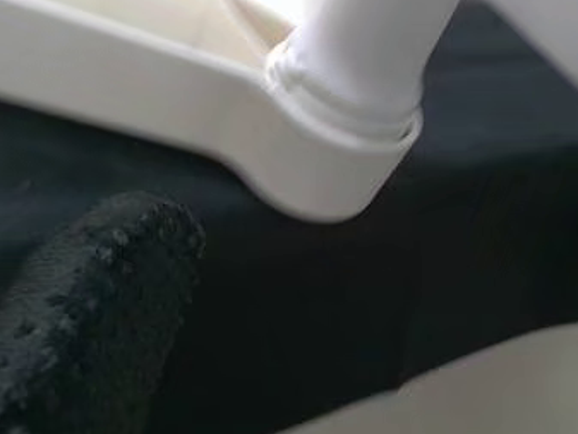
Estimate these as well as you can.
From the viewpoint of this photo, pixel <30, 302> is 7.0 centimetres away.
The distance between the camera and pixel <289, 143> comes out to 24.8 centimetres.
The camera is separated from pixel <259, 215> by 25.3 centimetres.
Pixel <532, 179> appears at a camera distance of 32.2 centimetres.
